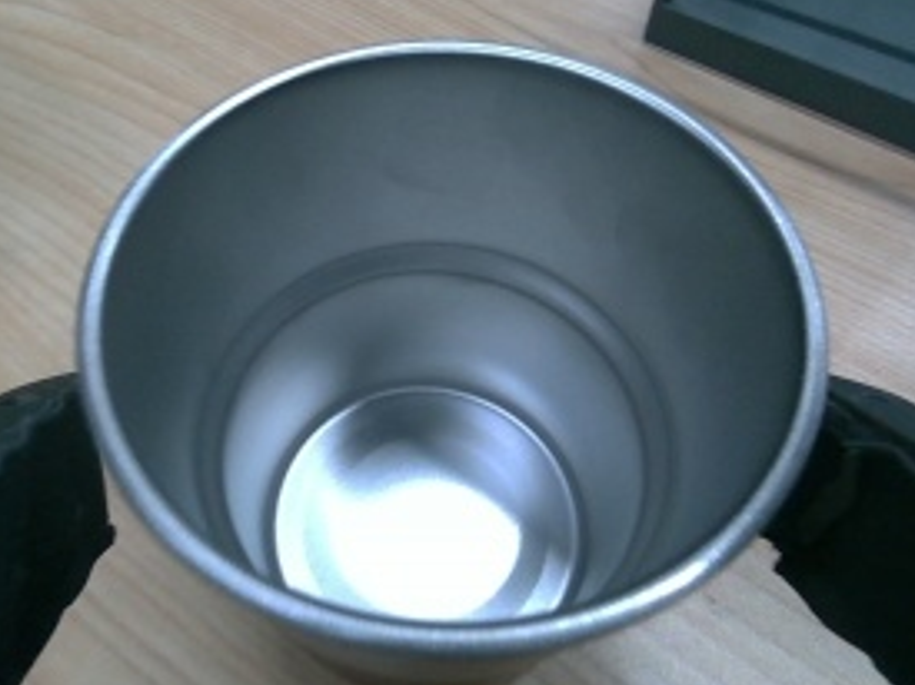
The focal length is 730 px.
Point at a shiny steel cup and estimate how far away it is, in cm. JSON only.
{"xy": [454, 320], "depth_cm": 13.8}
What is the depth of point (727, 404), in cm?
7.9
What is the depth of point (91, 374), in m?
0.07
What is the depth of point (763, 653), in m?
0.13
